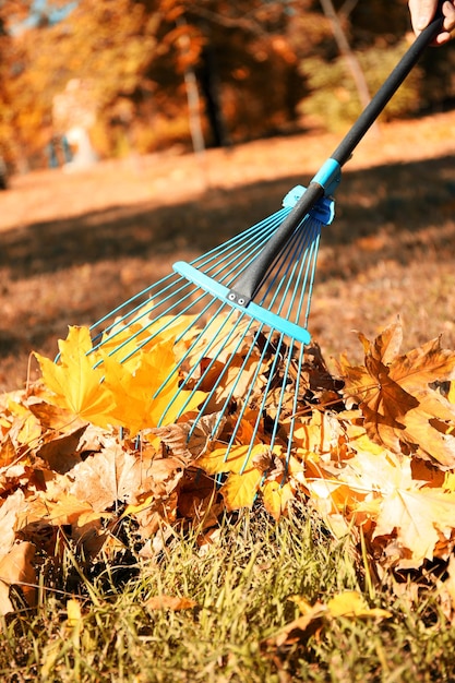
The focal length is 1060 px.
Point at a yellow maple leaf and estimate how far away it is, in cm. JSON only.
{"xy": [148, 390], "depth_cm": 150.8}
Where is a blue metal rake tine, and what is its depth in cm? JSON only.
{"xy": [199, 261], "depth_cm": 173.6}
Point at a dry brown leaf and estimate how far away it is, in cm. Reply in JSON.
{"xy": [62, 451], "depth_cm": 156.5}
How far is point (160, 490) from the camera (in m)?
1.462
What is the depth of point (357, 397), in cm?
145.7
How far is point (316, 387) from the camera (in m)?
1.591
